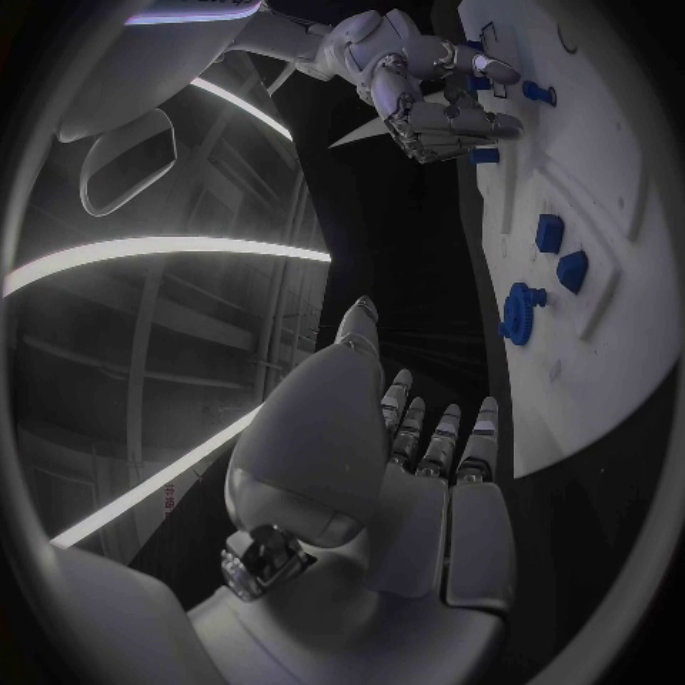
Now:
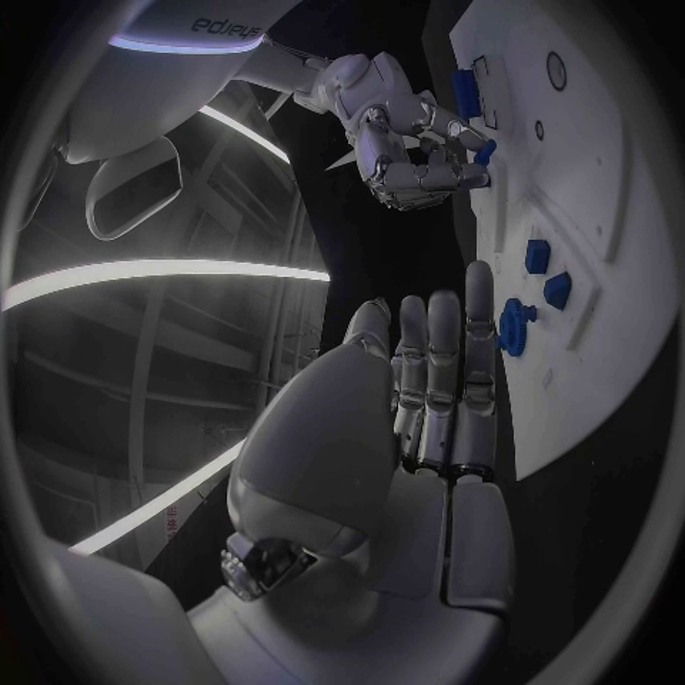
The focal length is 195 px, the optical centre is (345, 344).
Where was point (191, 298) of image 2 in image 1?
[191, 277]
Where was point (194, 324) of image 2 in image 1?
[193, 303]
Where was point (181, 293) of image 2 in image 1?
[181, 271]
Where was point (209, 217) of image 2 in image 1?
[209, 195]
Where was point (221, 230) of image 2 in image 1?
[222, 208]
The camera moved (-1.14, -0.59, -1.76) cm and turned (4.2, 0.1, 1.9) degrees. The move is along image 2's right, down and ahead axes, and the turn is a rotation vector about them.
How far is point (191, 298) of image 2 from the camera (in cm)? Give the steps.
In image 1: (191, 277)
Lens distortion: too large to triangulate
Depth ≈ 191.3 cm
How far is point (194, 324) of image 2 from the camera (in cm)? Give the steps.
In image 1: (193, 303)
Lens distortion: too large to triangulate
Depth ≈ 198.5 cm
